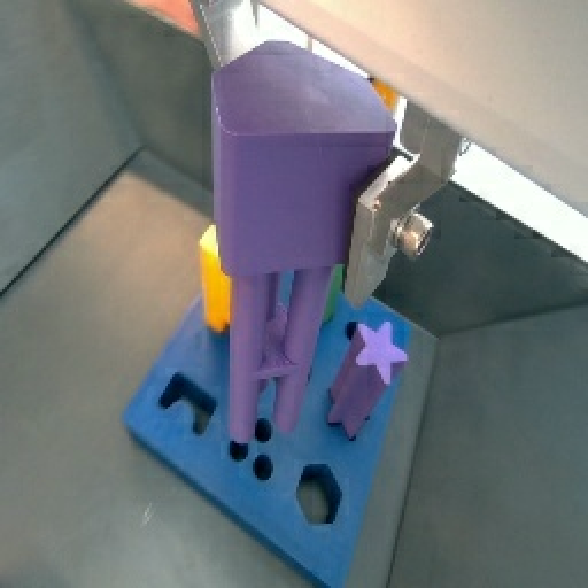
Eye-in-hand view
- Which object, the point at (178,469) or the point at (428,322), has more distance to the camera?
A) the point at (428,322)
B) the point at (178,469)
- A) the point at (428,322)
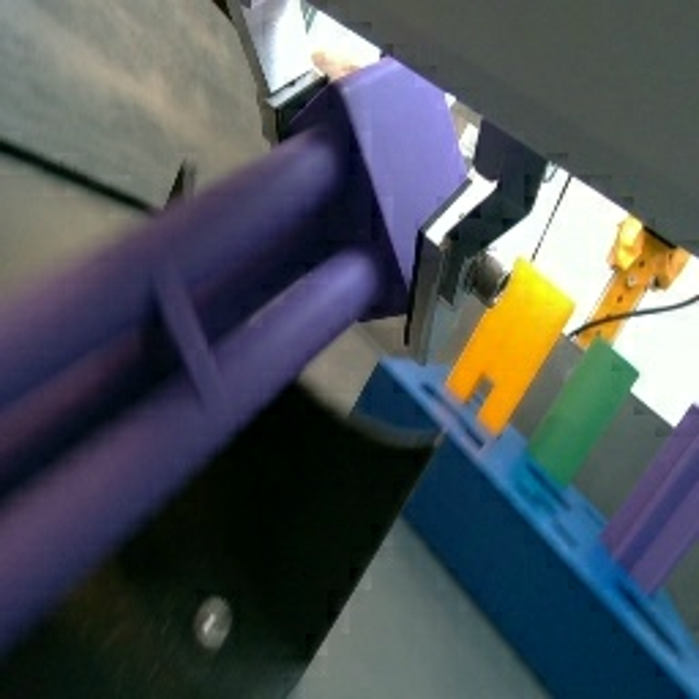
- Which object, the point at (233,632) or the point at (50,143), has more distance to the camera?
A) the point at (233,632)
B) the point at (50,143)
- B) the point at (50,143)
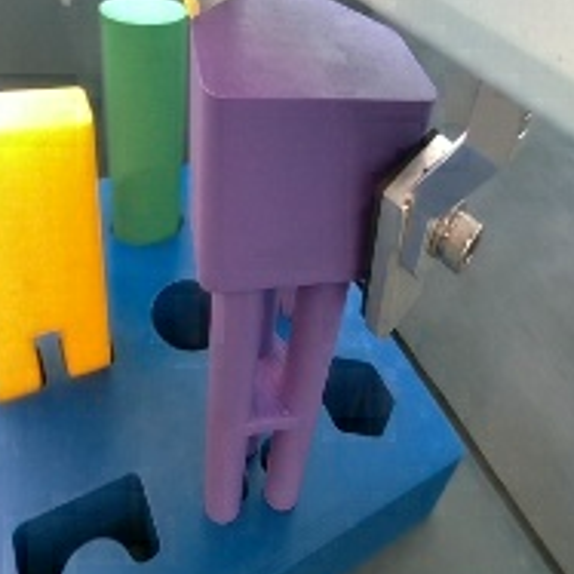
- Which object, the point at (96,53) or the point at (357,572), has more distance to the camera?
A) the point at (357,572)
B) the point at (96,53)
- B) the point at (96,53)
